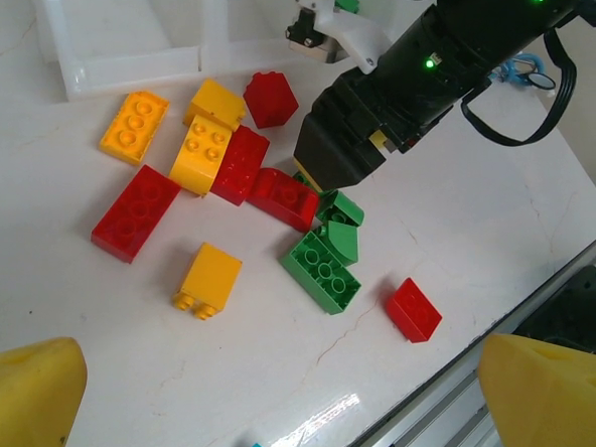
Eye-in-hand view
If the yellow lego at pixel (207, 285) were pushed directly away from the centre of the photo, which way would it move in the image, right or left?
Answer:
left
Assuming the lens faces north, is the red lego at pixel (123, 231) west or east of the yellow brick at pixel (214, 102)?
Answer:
west
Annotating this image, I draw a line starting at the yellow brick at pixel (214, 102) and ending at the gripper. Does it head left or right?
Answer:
right
